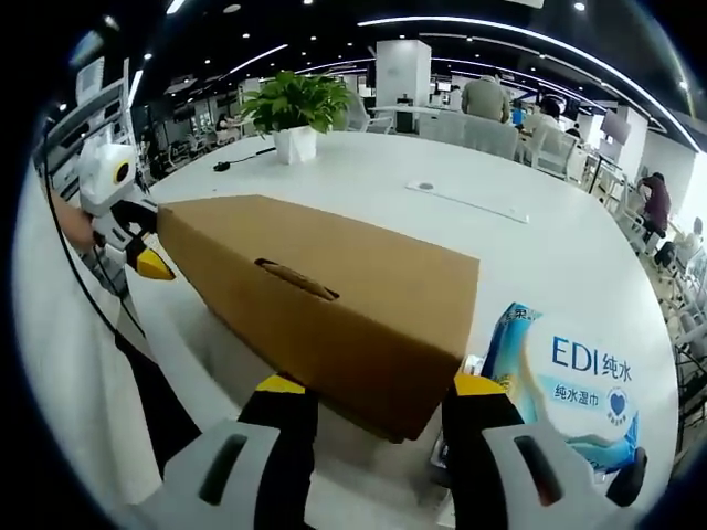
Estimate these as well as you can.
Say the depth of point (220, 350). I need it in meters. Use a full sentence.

From the lens, point (220, 350) is about 0.221 m away.

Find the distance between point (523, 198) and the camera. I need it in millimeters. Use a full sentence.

Along the camera's viewing axis, point (523, 198) is 508 mm out.

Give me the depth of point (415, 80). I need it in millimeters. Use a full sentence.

The depth of point (415, 80) is 3543 mm.

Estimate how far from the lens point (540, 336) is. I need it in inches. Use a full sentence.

Point (540, 336) lies at roughly 3.9 in from the camera.

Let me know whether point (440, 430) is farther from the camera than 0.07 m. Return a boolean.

True

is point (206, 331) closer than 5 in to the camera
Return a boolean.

False

